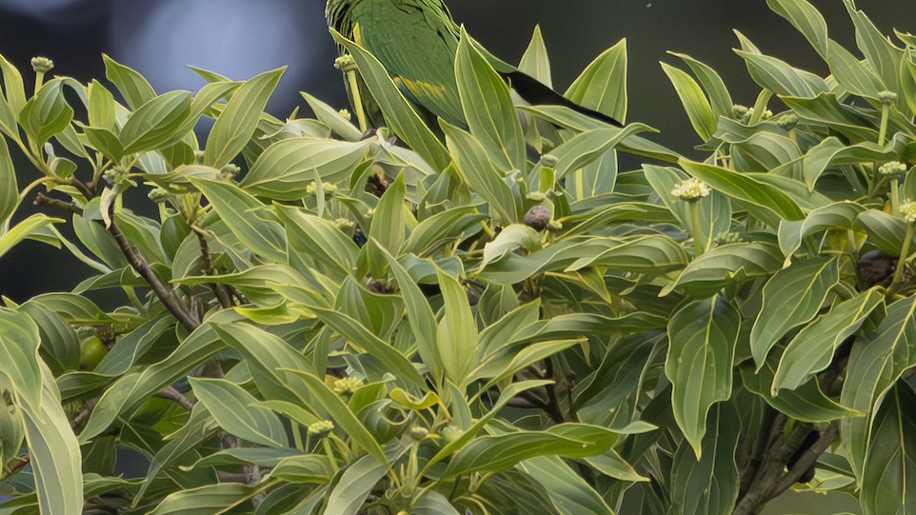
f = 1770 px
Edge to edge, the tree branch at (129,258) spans 8 mm.
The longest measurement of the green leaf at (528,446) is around 81 mm.
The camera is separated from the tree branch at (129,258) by 940 mm.
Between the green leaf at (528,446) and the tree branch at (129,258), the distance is 238 mm.
